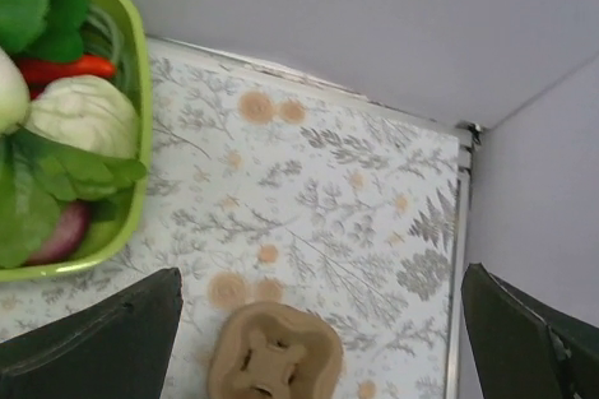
[request] Along the gripper's forward direction, how far do the fingertips have left to the green plastic tray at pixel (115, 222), in inches?
[reply] 7.2 inches
[request] Does the end effector need a leftward or rightward shift to align with the green plastic tray?
[reply] Left
